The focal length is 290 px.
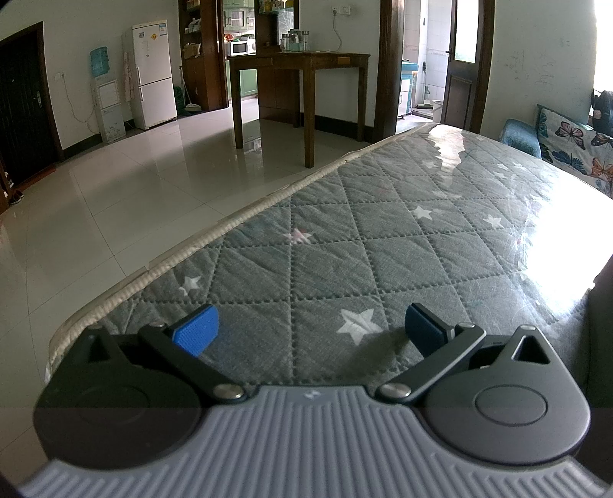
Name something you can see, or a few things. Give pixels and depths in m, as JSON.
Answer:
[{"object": "bench", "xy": [383, 245], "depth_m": 0.209}, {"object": "dark wooden table", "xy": [303, 61], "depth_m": 1.442}, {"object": "pale tiled floor", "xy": [115, 199], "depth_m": 1.586}]

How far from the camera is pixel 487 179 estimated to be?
314 mm

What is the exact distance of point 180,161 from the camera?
6.704 ft

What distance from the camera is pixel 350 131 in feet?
7.87

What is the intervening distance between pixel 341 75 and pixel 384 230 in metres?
2.38

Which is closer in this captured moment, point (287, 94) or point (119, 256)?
point (119, 256)

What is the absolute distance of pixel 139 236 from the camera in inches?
50.23

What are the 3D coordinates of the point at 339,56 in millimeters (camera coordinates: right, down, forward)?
(179, -1243, 1616)

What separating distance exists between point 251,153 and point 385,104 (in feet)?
3.73

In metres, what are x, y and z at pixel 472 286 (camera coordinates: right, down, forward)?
(0.110, 0.030, 0.174)

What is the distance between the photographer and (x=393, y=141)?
1.322 feet

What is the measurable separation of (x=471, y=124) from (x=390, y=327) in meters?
2.14

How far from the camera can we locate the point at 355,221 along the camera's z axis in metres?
0.23

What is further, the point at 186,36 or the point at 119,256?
the point at 186,36

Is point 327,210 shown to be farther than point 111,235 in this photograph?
No

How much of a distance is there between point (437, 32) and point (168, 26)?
3767 mm

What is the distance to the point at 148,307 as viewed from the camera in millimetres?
161

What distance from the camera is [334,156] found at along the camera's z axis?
2.08m
